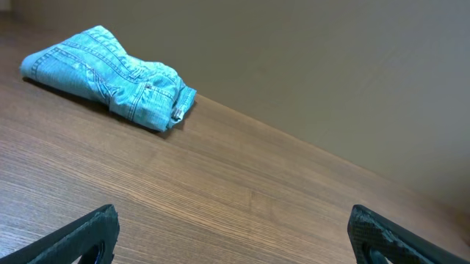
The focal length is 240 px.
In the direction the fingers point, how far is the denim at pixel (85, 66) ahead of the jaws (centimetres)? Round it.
32
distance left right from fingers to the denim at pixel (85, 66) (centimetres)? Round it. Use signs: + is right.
-24
